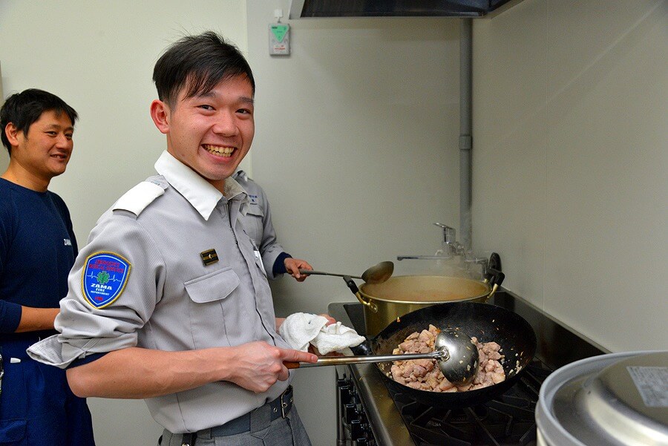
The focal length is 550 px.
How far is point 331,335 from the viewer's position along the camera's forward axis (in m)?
1.23

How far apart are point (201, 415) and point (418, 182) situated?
1530 millimetres

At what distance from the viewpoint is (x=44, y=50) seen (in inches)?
85.3

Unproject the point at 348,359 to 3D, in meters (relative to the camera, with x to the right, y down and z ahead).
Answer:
(0.03, 0.25, 1.03)

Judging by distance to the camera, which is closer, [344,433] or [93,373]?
[93,373]

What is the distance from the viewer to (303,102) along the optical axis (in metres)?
2.23

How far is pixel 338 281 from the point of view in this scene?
2326 millimetres

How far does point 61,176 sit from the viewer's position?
7.29ft

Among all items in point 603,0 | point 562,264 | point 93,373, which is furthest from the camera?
point 562,264

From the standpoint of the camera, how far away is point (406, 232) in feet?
7.61

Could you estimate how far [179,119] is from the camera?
3.26ft

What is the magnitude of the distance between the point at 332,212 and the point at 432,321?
3.19ft

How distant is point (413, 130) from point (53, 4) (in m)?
1.50

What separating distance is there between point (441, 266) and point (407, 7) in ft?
2.93

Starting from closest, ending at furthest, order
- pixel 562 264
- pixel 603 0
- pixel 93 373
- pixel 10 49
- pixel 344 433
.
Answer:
pixel 93 373 < pixel 603 0 < pixel 562 264 < pixel 344 433 < pixel 10 49

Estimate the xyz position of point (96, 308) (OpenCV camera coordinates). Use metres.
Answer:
(-0.36, 0.13, 0.85)

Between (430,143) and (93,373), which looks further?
(430,143)

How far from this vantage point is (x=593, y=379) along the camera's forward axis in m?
0.54

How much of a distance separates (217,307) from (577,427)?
0.67 meters

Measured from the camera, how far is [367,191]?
2.30m

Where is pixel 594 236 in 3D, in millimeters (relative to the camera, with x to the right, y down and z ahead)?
(606, 31, 1292)

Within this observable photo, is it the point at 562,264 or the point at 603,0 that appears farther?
the point at 562,264

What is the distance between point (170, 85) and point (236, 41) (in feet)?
4.37
